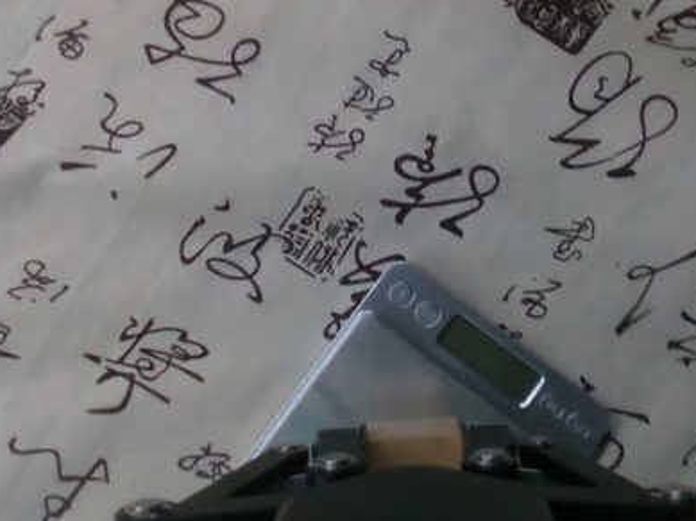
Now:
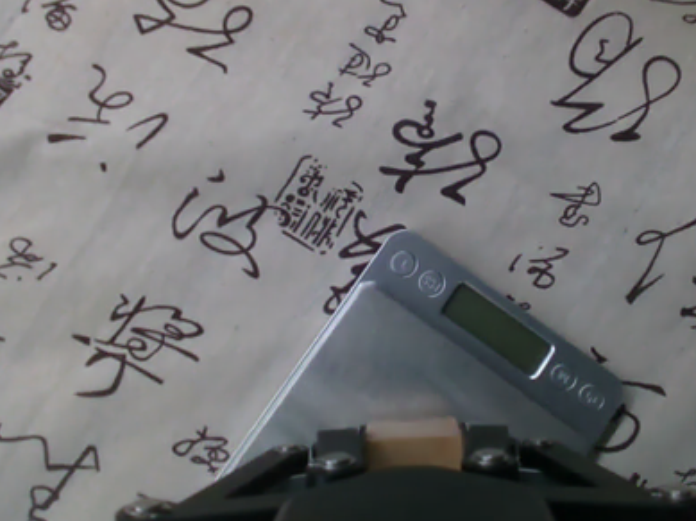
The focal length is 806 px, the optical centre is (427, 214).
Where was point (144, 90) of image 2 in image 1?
[154, 120]
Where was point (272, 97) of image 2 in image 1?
[278, 128]
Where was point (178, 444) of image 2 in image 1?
[183, 460]
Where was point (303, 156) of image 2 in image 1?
[306, 188]
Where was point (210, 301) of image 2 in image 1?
[215, 324]
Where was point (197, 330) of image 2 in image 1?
[203, 352]
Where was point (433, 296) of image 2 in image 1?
[429, 326]
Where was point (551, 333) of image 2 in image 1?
[542, 363]
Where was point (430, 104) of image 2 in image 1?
[431, 139]
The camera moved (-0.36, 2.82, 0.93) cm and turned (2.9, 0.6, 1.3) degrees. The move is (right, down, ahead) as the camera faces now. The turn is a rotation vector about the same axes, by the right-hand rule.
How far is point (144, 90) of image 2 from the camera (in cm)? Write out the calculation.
In image 1: (154, 120)
Lens distortion: small
With the camera's turn undone = (154, 120) rotated by (-2.9, -0.6, -1.3) degrees = (144, 167)
Parallax in y = 167 - 90 = 77 px
Pixels from centre = 167 - 214 = -47 px
Depth = (focal length * move down - pixels from centre * move ahead) / parallax = (806 * 2.82 - (-47) * 0.93) / 77 = (2272.92 - (-43.71)) / 77 = 2316.63 / 77 = 30.1 cm
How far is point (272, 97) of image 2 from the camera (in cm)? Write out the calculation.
In image 1: (278, 128)
Lens distortion: small
With the camera's turn undone = (278, 128) rotated by (-2.9, -0.6, -1.3) degrees = (268, 172)
Parallax in y = 172 - 97 = 75 px
Pixels from centre = 172 - 214 = -42 px
Depth = (focal length * move down - pixels from centre * move ahead) / parallax = (806 * 2.82 - (-42) * 0.93) / 75 = (2272.92 - (-39.06)) / 75 = 2311.98 / 75 = 30.8 cm
